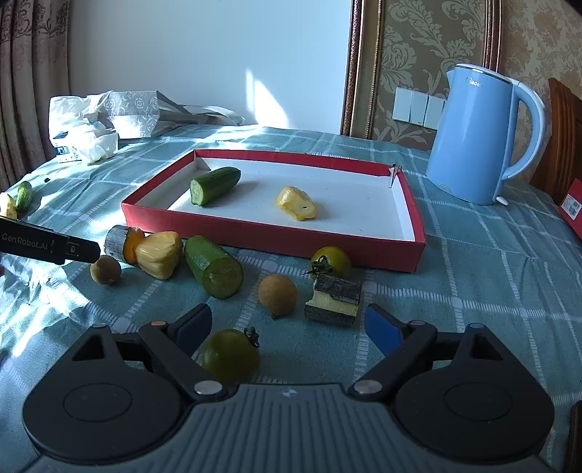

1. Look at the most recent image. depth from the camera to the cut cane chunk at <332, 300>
0.182 m
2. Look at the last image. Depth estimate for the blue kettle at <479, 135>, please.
0.337 m
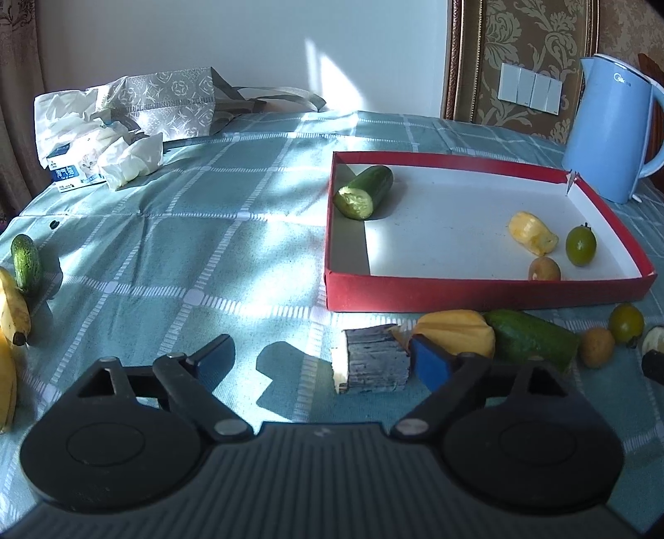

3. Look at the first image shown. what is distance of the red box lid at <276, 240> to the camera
0.242 m
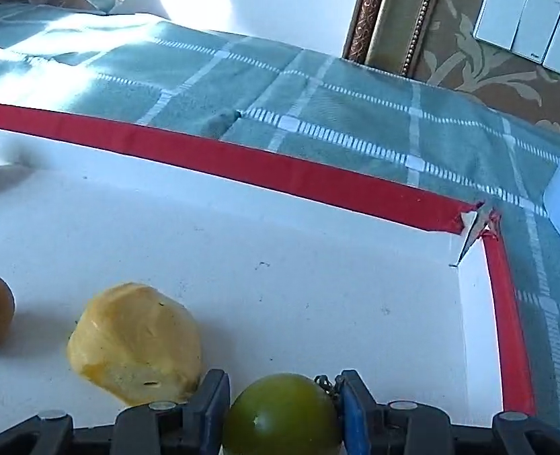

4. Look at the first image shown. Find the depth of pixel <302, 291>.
0.223 m
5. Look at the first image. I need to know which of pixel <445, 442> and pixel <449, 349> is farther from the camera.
Pixel <449, 349>
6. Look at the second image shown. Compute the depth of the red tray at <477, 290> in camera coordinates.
0.171 m
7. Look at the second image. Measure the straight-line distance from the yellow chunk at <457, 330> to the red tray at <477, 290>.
0.033 m
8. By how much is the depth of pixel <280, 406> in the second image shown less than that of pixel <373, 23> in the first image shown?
0.337 m
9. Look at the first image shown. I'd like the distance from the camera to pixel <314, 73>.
0.669 m
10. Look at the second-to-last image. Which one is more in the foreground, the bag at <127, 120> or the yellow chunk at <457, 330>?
The yellow chunk
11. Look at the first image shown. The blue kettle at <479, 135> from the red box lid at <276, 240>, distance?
0.377 m
